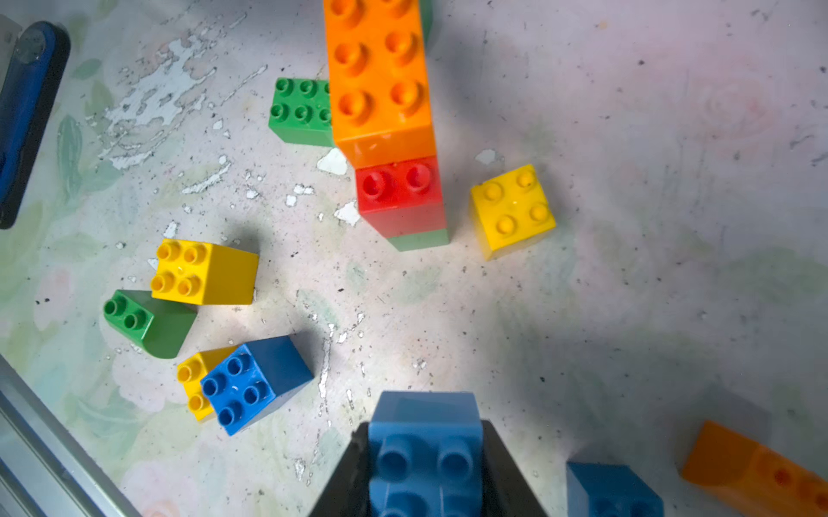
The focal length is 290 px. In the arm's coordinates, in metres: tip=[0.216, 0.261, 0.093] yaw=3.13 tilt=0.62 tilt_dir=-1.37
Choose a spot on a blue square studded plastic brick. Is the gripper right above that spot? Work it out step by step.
Blue square studded plastic brick: at (425, 452)
Spot straight below the gripper: (420, 434)
Gap right in the picture ≈ 0.004 m
Gap up in the picture ≈ 0.002 m
Picture right, in the arm's axes = (cos(yaw), sin(yaw)) = (cos(3.13), sin(3.13)) = (-1.000, 0.012)
Picture up, in the arm's axes = (-sin(yaw), cos(yaw)) = (-0.012, -1.000)
Move = gap right × picture right + gap up × picture up = 0.004 × (-1.000, 0.012) + 0.002 × (-0.012, -1.000) = (-0.004, -0.002) m
New position = tip + move = (0.216, 0.261) + (-0.004, -0.002) = (0.212, 0.259) m
Length of the move = √((-0.004)² + (-0.002)²) = 0.004 m
Lined up (within 0.02 m)? 0.004 < 0.02, so yes
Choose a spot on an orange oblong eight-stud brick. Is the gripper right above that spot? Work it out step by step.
Orange oblong eight-stud brick: at (381, 76)
Spot straight below the gripper: (420, 434)
Gap right in the picture ≈ -0.010 m
Gap up in the picture ≈ 0.104 m
Picture right, in the arm's axes = (cos(yaw), sin(yaw)) = (cos(3.13), sin(3.13)) = (-1.000, 0.012)
Picture up, in the arm's axes = (-sin(yaw), cos(yaw)) = (-0.012, -1.000)
Move = gap right × picture right + gap up × picture up = -0.010 × (-1.000, 0.012) + 0.104 × (-0.012, -1.000) = (0.009, -0.104) m
New position = tip + move = (0.216, 0.261) + (0.009, -0.104) = (0.225, 0.157) m
Length of the move = √(0.009² + (-0.104)²) = 0.104 m
Lined up (within 0.02 m)? 0.104 ≥ 0.02, so no
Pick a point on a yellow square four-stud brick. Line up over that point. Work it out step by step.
Yellow square four-stud brick: at (512, 208)
Spot straight below the gripper: (420, 434)
Gap right in the picture ≈ 0.038 m
Gap up in the picture ≈ 0.083 m
Picture right, in the arm's axes = (cos(yaw), sin(yaw)) = (cos(3.13), sin(3.13)) = (-1.000, 0.012)
Picture up, in the arm's axes = (-sin(yaw), cos(yaw)) = (-0.012, -1.000)
Move = gap right × picture right + gap up × picture up = 0.038 × (-1.000, 0.012) + 0.083 × (-0.012, -1.000) = (-0.039, -0.083) m
New position = tip + move = (0.216, 0.261) + (-0.039, -0.083) = (0.177, 0.178) m
Length of the move = √((-0.039)² + (-0.083)²) = 0.092 m
Lined up before the move (within 0.02 m)? 0.092 ≥ 0.02, so no
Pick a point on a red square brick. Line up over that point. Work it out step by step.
Red square brick: at (400, 197)
Spot straight below the gripper: (420, 434)
Gap right in the picture ≈ -0.008 m
Gap up in the picture ≈ 0.076 m
Picture right, in the arm's axes = (cos(yaw), sin(yaw)) = (cos(3.13), sin(3.13)) = (-1.000, 0.012)
Picture up, in the arm's axes = (-sin(yaw), cos(yaw)) = (-0.012, -1.000)
Move = gap right × picture right + gap up × picture up = -0.008 × (-1.000, 0.012) + 0.076 × (-0.012, -1.000) = (0.007, -0.076) m
New position = tip + move = (0.216, 0.261) + (0.007, -0.076) = (0.223, 0.185) m
Length of the move = √(0.007² + (-0.076)²) = 0.076 m
Lined up before the move (within 0.02 m)? 0.076 ≥ 0.02, so no
